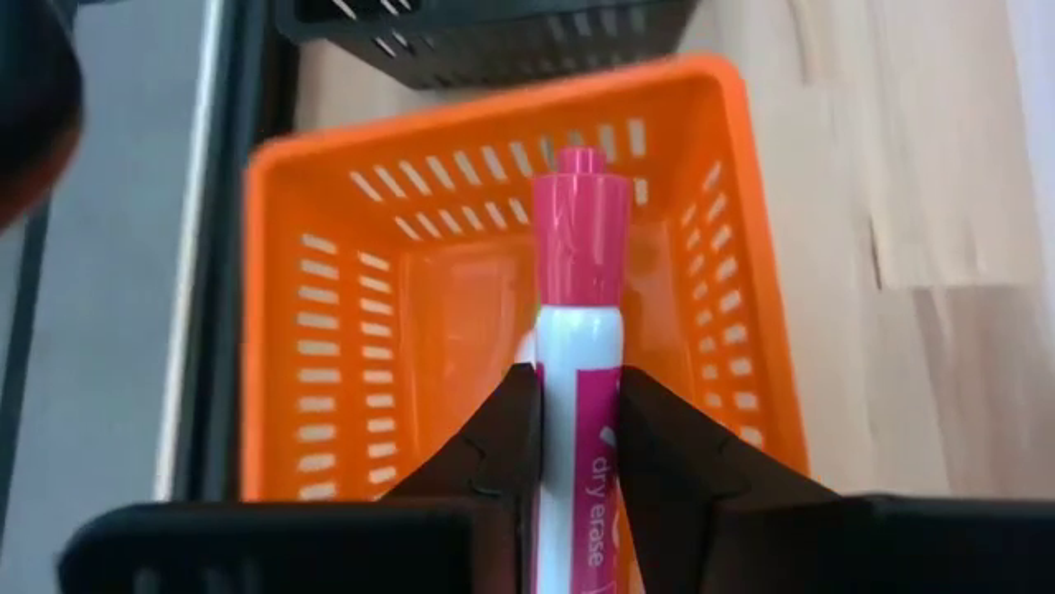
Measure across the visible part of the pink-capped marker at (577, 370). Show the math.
True size ≈ 1.5 cm
Edge pixels: (538, 370), (620, 370)
Size in the image = 620 - 538 = 82 px
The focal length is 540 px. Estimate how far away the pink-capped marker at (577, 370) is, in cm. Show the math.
Depth = focal length · true size / size in the image = 540 · 1.5 / 82 = 9.9 cm
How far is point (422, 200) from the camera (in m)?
0.146
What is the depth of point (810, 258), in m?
0.149
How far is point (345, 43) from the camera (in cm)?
14.0
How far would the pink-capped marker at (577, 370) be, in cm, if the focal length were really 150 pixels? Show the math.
Depth = focal length · true size / size in the image = 150 · 1.5 / 82 = 2.7 cm
